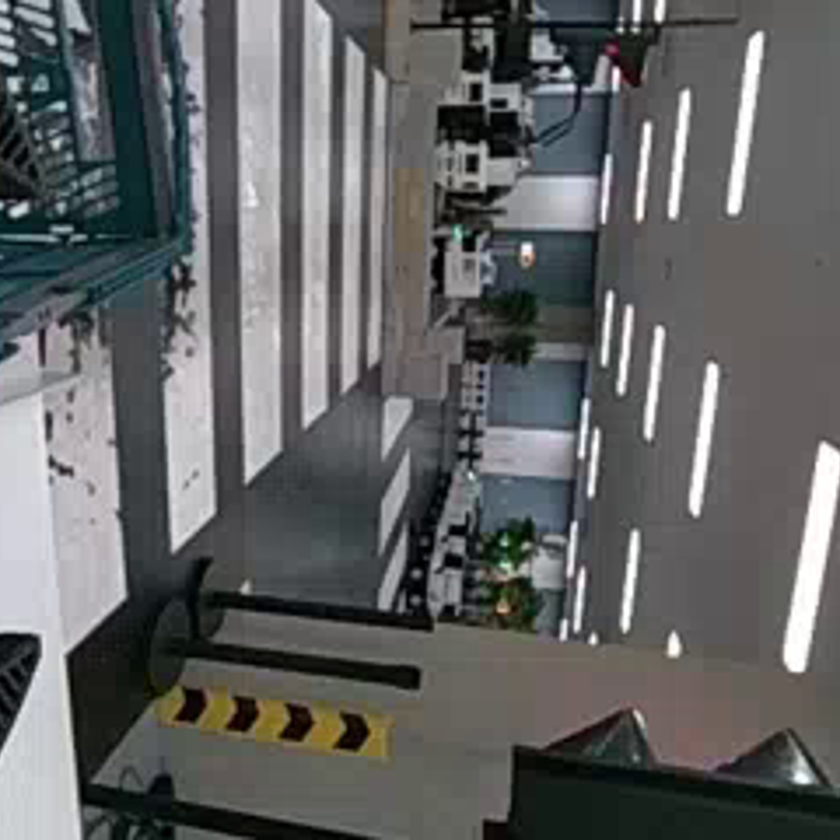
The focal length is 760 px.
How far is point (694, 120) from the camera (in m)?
7.207
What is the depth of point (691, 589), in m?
6.095
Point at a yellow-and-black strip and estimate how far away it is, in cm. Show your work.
Location: (271, 722)
Endpoints: (158, 703), (387, 739)
Span in pixels = √((387 − 158)² + (739 − 703)²) = 232 px
Real span ≈ 79.5 cm
Depth = focal length × real span / span in pixels = 760 × 79.5 / 232 = 260.4 cm
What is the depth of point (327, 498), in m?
4.917
